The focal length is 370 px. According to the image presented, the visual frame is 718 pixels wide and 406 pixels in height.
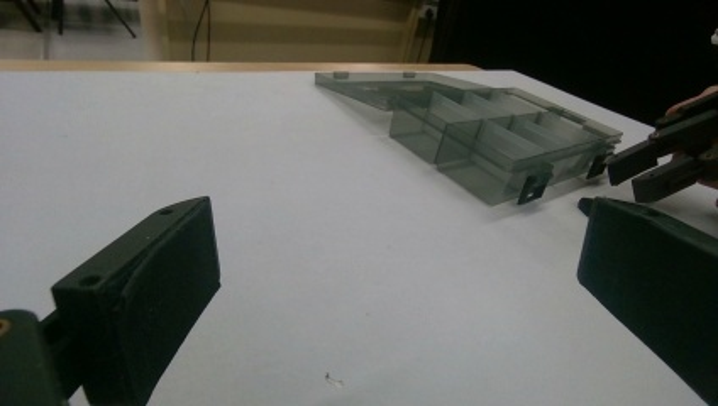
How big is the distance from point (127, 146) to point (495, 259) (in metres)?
0.258

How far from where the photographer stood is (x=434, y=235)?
236mm

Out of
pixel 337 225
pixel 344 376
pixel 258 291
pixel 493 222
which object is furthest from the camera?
pixel 493 222

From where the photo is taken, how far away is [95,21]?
9.351 feet

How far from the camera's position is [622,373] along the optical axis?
0.174 m

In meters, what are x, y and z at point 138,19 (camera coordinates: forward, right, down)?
(2.934, -1.779, -1.481)

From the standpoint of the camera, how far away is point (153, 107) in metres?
0.309

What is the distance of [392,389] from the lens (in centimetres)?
14.6

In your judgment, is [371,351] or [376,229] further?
[376,229]

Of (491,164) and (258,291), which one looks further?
(491,164)

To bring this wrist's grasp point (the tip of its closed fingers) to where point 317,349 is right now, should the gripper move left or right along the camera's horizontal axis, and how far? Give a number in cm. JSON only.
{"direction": "left", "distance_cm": 2.7}

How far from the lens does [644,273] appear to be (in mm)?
78

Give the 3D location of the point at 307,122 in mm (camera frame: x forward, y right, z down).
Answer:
(344, -48, -75)

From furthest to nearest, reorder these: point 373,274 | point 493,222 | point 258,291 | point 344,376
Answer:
point 493,222 > point 373,274 > point 258,291 > point 344,376

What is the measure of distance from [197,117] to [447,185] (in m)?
0.216

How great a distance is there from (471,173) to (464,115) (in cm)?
7.4

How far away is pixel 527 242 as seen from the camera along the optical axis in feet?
0.818

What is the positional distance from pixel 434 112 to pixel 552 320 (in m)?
0.222

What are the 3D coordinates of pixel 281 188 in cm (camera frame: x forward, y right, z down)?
(24.8, -5.2, -1.0)

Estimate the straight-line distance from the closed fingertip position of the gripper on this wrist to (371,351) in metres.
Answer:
0.078

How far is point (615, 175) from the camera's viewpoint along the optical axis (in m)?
0.302

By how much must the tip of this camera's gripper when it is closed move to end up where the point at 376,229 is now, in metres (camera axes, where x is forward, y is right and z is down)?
(0.119, 0.001, 0.014)

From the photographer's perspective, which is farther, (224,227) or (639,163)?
(639,163)

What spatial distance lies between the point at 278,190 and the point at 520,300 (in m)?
0.161

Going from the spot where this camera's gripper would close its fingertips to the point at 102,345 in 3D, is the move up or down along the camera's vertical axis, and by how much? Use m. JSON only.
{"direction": "down", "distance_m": 0.020}

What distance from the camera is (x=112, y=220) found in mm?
194

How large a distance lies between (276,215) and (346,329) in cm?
8.8
